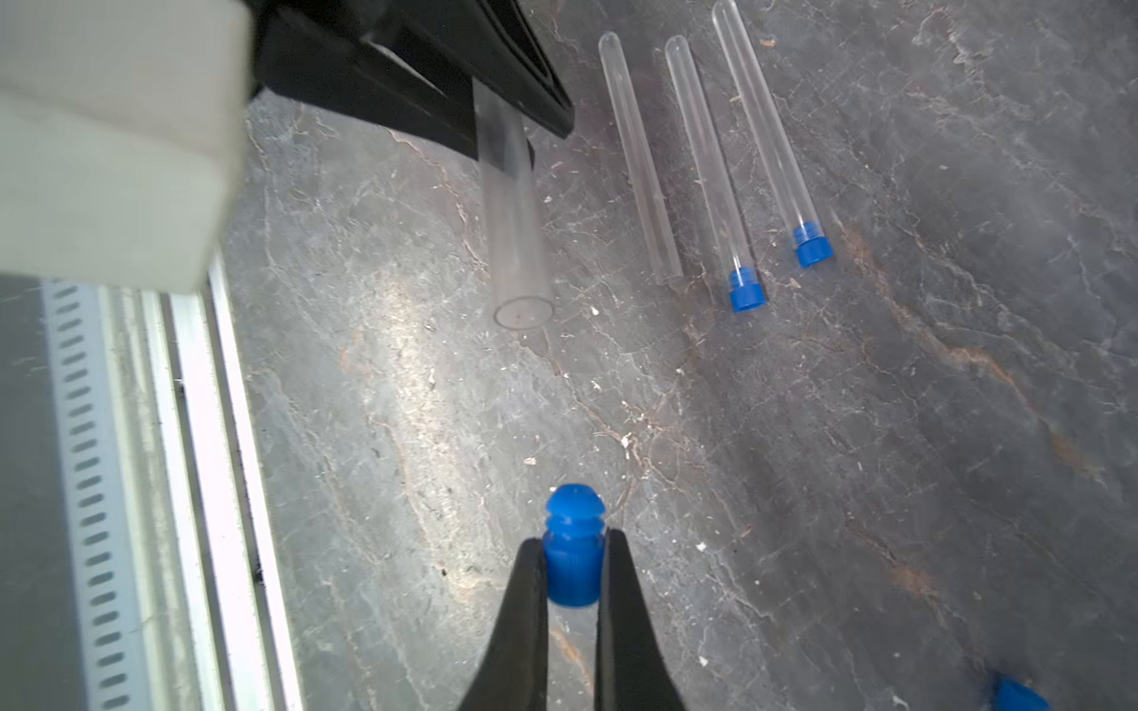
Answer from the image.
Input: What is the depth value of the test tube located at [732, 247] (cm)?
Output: 22
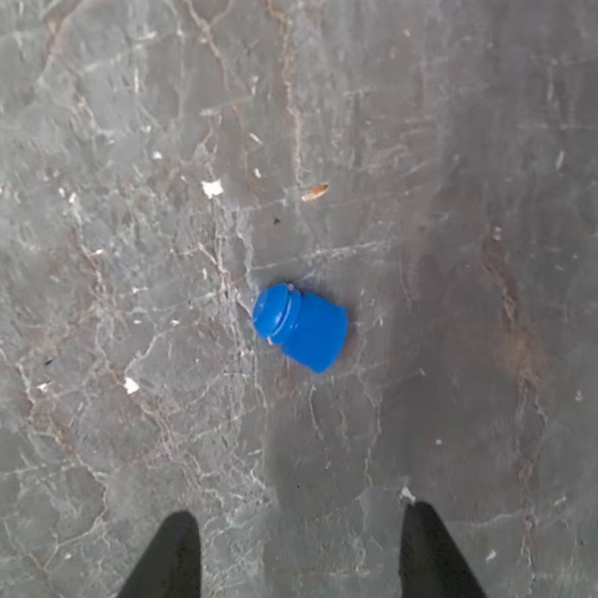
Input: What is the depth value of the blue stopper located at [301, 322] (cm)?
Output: 14
